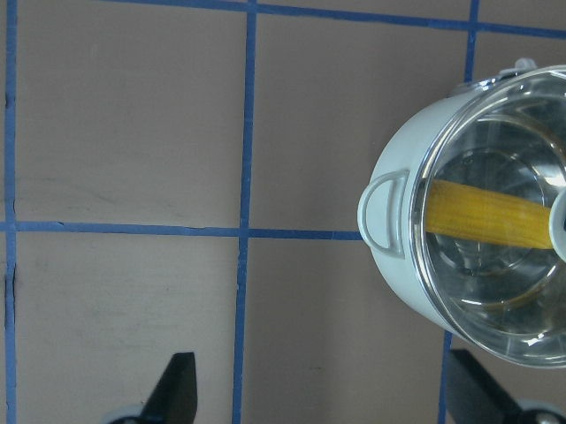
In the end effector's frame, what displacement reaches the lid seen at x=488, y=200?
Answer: right: 185 millimetres, up: 44 millimetres, forward: 243 millimetres
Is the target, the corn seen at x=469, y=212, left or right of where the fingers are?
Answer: right
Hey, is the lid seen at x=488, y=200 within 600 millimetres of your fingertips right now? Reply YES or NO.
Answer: YES
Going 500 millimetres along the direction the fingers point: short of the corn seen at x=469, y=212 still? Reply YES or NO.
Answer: NO
